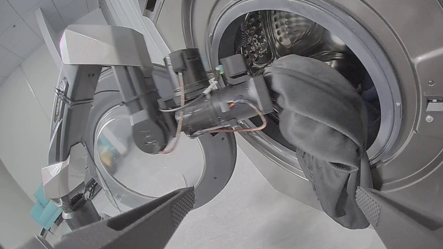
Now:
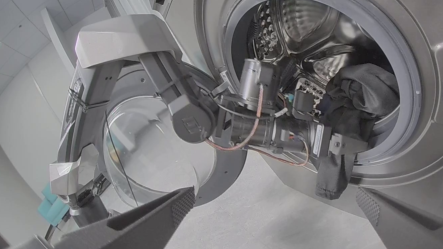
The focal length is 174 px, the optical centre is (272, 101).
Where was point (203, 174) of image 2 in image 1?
[193, 179]
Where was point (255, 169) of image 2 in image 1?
[245, 174]
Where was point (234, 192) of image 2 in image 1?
[225, 197]
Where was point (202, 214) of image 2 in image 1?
[194, 218]
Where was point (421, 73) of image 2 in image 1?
[401, 85]
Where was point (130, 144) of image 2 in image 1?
[122, 147]
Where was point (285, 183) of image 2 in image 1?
[276, 188]
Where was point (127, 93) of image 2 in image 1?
[117, 100]
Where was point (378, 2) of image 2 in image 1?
[358, 16]
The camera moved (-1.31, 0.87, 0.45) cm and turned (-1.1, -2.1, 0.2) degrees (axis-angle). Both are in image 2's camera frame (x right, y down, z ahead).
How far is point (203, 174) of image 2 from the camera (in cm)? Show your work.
Same point in image 1: (193, 179)
Lens distortion: too large to triangulate
Depth ≈ 43.5 cm
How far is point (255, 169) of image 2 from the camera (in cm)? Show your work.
Same point in image 1: (245, 174)
Lens distortion: small
Without the rotation = (245, 174) rotated by (1.1, 2.1, -0.2) degrees = (252, 170)
Parallax in x = 252 − 255 = -3 px, too small to triangulate
Depth ≈ 84.8 cm
